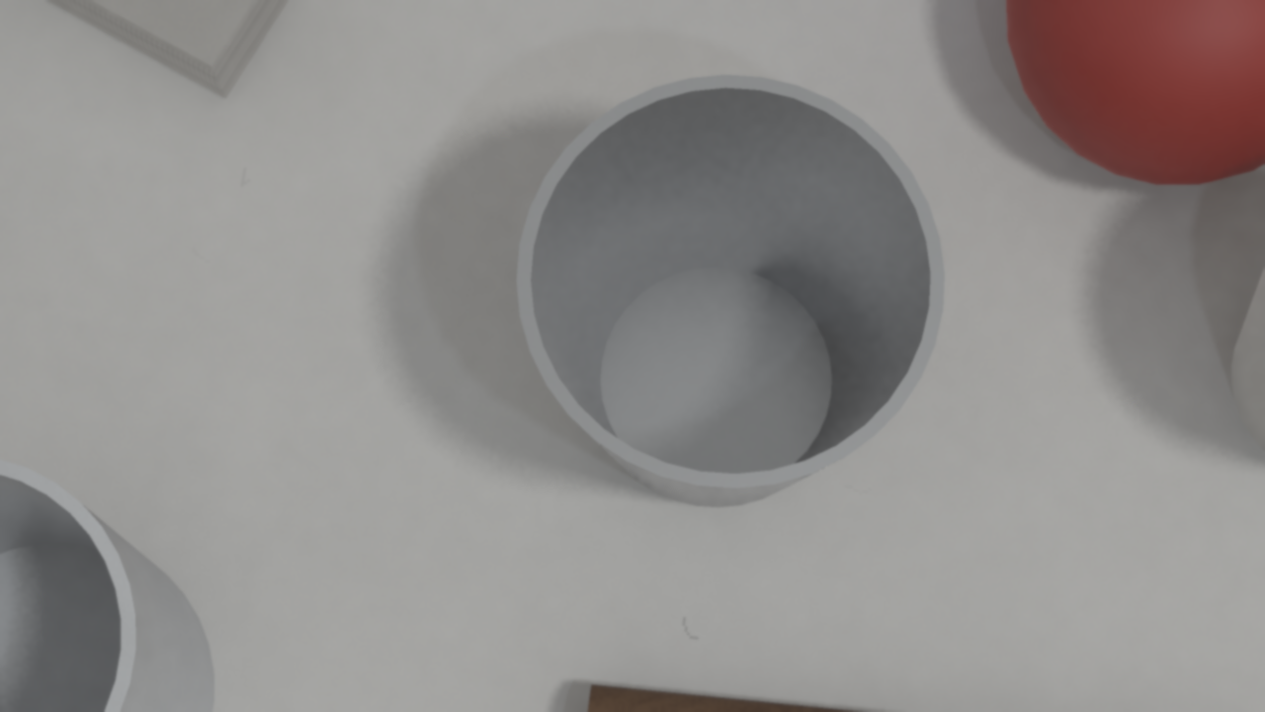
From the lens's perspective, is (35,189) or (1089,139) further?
(35,189)

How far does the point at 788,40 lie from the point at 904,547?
0.135 metres

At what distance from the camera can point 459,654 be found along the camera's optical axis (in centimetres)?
61.0

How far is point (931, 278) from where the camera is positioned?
530 millimetres

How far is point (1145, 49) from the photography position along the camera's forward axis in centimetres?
57.2

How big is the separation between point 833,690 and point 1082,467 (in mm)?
83

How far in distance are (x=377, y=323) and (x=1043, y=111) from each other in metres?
0.173

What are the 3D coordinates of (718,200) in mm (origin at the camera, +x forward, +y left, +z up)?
(592, -20, 37)

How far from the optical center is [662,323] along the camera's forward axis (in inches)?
24.61

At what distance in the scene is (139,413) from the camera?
624 mm

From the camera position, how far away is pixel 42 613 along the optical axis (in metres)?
0.608

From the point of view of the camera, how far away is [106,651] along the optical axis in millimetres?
606

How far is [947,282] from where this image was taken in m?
0.632

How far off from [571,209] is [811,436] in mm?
103

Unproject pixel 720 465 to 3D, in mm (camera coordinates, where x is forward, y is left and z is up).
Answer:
(617, -22, -27)

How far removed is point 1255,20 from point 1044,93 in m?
0.054

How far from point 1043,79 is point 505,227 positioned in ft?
0.458

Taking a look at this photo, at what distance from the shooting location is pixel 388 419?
2.045 ft

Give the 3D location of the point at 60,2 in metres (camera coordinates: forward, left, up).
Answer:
(0.642, 0.146, 0.090)
